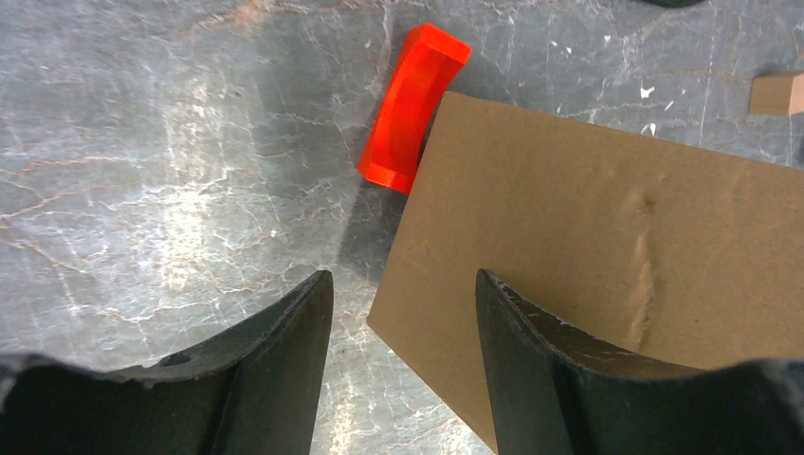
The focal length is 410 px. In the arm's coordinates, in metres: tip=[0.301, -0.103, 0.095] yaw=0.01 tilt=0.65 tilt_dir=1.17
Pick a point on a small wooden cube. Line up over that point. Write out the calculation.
Small wooden cube: at (777, 87)
Going straight down, the gripper lands at: (359, 220)
Gap right in the picture ≈ 0.276 m
Gap up in the picture ≈ 0.071 m
Picture right, in the arm's axes = (cos(yaw), sin(yaw)) = (cos(0.01), sin(0.01)) = (1.000, 0.010)
Picture up, in the arm's axes = (-sin(yaw), cos(yaw)) = (-0.010, 1.000)
Move = gap right * picture right + gap up * picture up = 0.276 * (1.000, 0.010) + 0.071 * (-0.010, 1.000) = (0.275, 0.074) m
New position = tip + move = (0.301, -0.103) + (0.275, 0.074) = (0.576, -0.029) m
Distance to move = sqrt(0.275^2 + 0.074^2) = 0.285 m
Already lined up (within 0.02 m)? 0.285 >= 0.02, so no
